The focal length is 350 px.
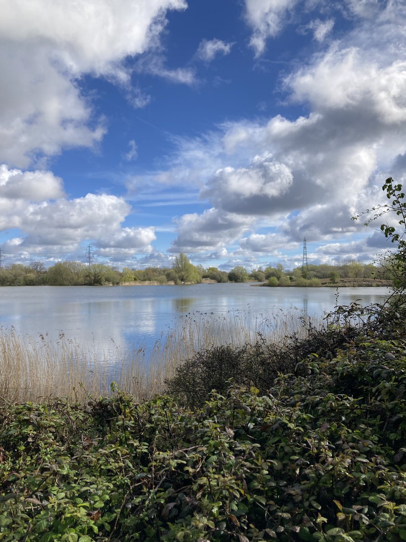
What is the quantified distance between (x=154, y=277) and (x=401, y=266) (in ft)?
238

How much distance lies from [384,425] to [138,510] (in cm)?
163

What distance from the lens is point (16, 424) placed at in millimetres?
2717

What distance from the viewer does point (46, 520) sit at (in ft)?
5.01

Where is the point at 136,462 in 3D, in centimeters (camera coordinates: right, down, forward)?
(-42, 121, 221)

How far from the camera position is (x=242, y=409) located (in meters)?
2.25

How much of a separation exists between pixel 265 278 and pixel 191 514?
77.6 metres

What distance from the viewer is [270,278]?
66.2 m

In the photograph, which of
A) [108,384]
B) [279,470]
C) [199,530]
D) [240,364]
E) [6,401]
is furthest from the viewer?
[108,384]

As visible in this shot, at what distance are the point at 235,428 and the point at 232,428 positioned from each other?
6cm

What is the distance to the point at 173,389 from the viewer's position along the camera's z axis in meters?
4.97

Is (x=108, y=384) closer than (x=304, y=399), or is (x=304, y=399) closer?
(x=304, y=399)

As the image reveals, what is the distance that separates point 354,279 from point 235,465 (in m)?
7.68

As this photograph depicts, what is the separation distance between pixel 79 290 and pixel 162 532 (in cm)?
5031

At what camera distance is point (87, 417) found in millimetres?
3064

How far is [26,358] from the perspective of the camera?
988 cm

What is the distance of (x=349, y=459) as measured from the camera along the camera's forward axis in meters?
1.64

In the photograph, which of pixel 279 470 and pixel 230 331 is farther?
pixel 230 331

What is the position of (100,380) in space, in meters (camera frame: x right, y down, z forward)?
(-2.41, 2.58, 8.26)

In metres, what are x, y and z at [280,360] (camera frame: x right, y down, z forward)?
(0.98, 1.13, 4.44)

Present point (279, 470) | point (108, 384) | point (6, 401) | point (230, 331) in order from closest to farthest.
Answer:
point (279, 470) → point (6, 401) → point (108, 384) → point (230, 331)

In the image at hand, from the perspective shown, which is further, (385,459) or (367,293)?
(367,293)

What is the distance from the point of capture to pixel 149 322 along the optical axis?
18688 mm
